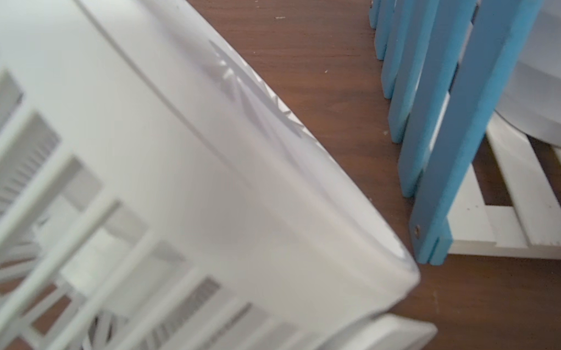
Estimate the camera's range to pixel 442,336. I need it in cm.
Roughly 16.7 centimetres from the viewpoint.

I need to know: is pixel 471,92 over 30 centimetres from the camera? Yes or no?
no

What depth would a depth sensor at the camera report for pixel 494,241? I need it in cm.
It's 17.7 centimetres away.

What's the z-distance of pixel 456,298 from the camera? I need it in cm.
17.8 centimetres or so.

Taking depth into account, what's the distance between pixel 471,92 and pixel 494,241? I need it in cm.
Around 7.8 centimetres, point to point.

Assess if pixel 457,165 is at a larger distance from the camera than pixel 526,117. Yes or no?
no

